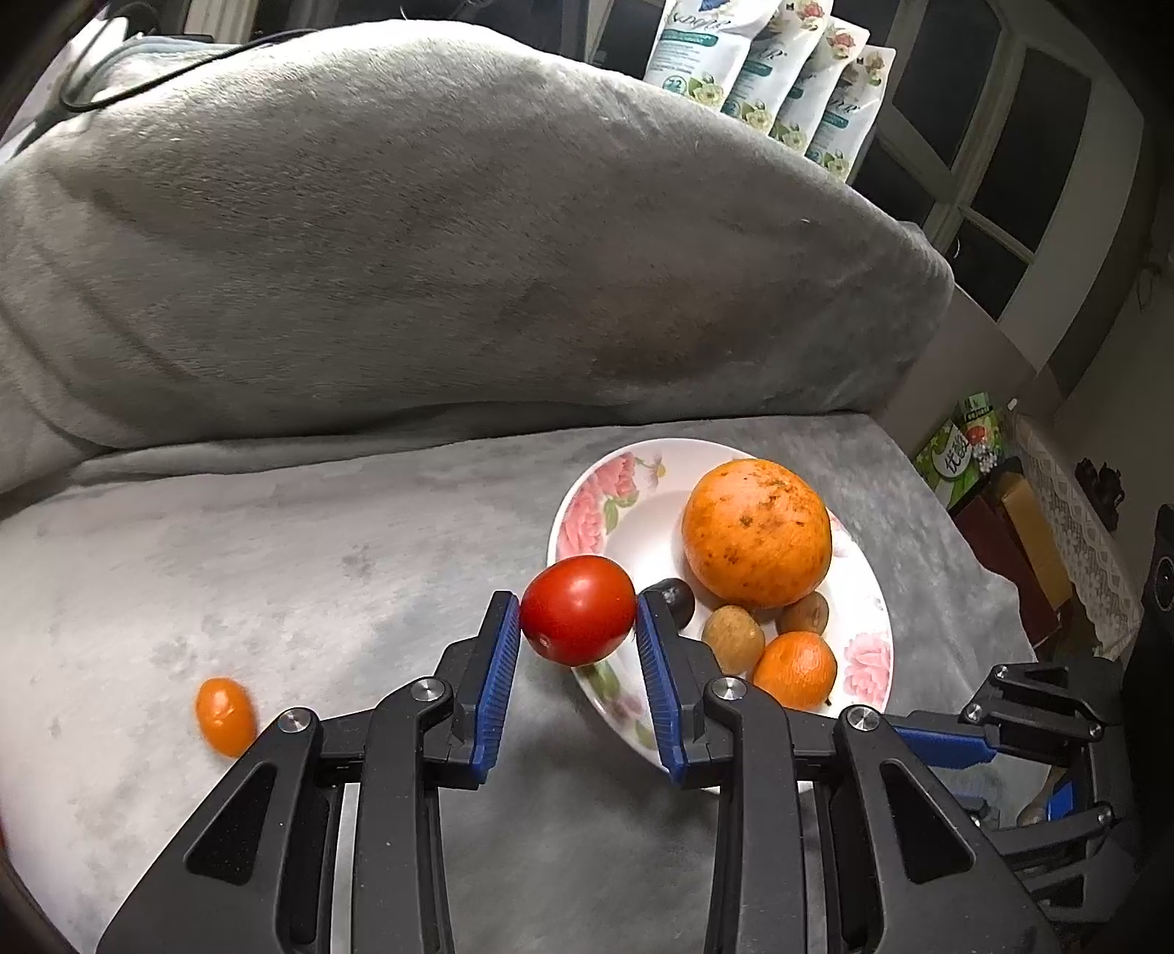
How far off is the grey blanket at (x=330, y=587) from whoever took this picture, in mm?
The camera is 163 mm from the grey blanket at (x=330, y=587).
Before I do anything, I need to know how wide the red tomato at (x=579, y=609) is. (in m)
Close to 0.032 m.
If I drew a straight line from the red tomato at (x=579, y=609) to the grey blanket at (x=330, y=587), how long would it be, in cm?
They're about 11.6 cm apart.
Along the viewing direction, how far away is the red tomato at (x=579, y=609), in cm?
It's 11.0 cm away.
